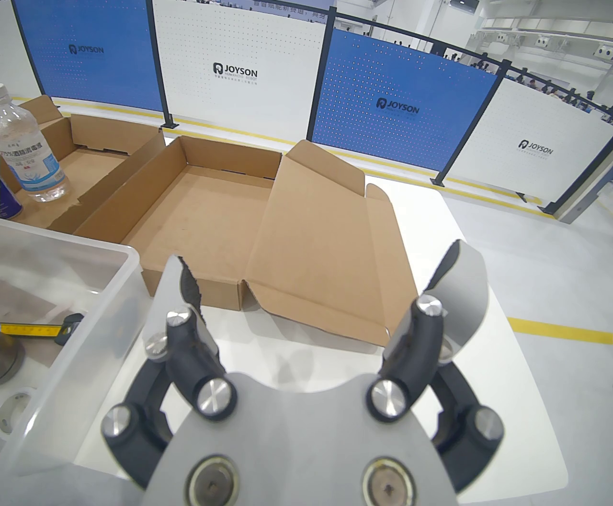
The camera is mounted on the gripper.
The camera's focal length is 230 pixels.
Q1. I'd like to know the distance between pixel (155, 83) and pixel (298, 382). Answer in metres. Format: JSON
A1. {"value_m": 2.94}

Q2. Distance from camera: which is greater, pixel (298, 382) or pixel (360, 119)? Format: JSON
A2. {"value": "pixel (360, 119)"}

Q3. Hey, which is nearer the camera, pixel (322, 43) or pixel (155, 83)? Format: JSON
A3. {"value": "pixel (322, 43)"}

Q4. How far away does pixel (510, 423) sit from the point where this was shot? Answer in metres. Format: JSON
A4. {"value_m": 0.25}

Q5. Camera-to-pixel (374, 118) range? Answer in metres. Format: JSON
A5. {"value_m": 2.15}

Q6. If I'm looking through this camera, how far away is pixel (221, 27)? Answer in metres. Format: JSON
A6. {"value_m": 1.79}

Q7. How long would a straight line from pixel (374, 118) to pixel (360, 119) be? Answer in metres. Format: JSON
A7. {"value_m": 0.13}

